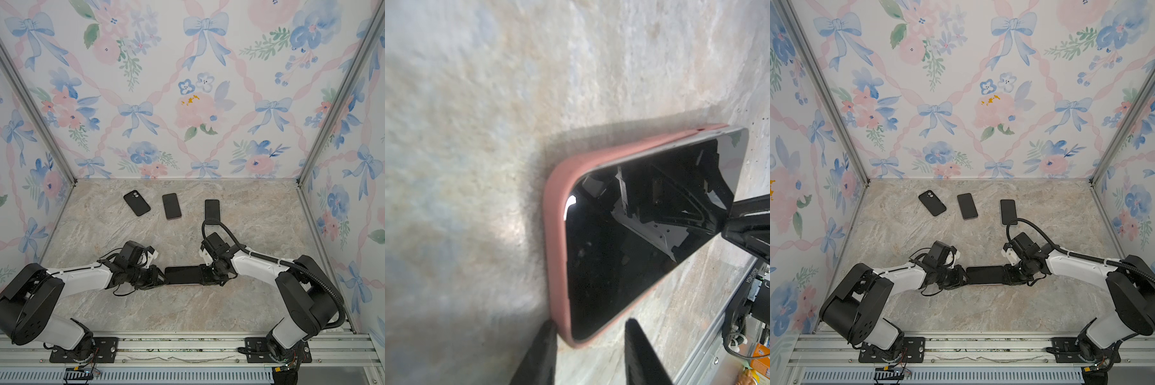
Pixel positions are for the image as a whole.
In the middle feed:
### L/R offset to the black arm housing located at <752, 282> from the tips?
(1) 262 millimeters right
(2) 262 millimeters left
1

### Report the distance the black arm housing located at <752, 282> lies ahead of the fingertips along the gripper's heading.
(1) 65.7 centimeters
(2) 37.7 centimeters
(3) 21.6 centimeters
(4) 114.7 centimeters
3

